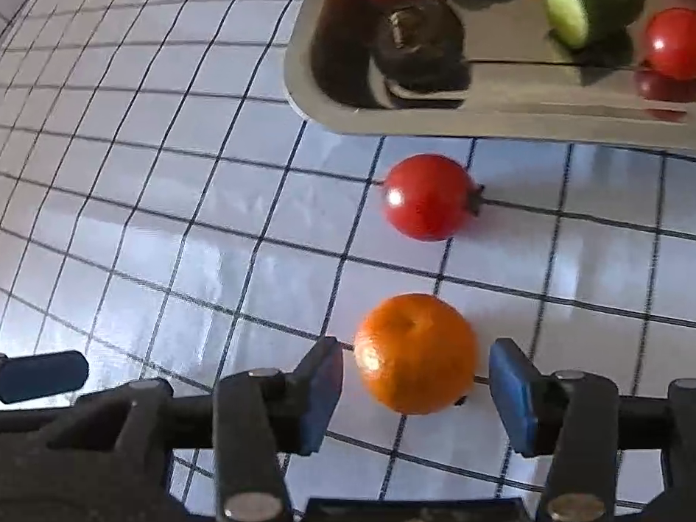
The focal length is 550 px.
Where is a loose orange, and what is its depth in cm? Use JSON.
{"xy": [416, 353], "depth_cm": 17.5}
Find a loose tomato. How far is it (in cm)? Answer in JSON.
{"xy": [428, 196], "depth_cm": 20.2}
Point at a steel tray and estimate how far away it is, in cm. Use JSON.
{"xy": [552, 126], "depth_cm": 19.6}
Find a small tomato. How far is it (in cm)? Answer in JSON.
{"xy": [681, 44], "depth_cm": 20.9}
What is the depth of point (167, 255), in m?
0.246
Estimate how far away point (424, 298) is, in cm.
19.1
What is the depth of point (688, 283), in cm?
19.6
